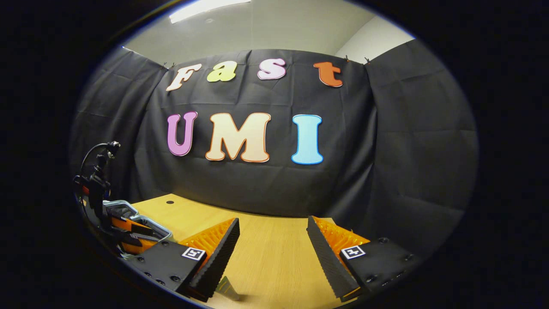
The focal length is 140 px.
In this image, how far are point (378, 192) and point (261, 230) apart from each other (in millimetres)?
727

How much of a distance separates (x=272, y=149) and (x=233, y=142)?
0.220m

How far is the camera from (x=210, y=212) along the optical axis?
0.651m

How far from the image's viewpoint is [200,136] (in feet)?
2.380

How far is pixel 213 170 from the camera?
71.9cm

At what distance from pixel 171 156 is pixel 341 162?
41.62 inches

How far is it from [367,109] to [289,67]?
63.3cm

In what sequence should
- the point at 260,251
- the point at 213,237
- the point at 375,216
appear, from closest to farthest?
the point at 213,237, the point at 260,251, the point at 375,216

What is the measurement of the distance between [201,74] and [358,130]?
1.219m

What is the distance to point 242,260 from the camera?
1.106 ft

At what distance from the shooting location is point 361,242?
0.080 metres

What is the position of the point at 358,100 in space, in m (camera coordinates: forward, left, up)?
(0.732, -0.574, 0.446)

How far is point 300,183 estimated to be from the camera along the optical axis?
2.338 feet

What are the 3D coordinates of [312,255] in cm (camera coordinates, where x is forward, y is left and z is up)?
(38.1, -14.5, -41.8)

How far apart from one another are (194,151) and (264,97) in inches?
21.89

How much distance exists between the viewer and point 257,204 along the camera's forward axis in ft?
2.359

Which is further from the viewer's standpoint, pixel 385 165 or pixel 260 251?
pixel 385 165

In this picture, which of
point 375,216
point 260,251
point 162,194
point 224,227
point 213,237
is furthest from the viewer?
point 162,194

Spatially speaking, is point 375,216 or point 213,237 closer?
point 213,237

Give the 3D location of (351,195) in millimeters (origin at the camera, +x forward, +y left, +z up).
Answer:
(735, -484, -264)

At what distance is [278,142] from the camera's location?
725 mm

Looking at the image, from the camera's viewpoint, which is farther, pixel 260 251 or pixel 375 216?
pixel 375 216

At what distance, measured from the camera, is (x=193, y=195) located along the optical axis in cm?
72.9
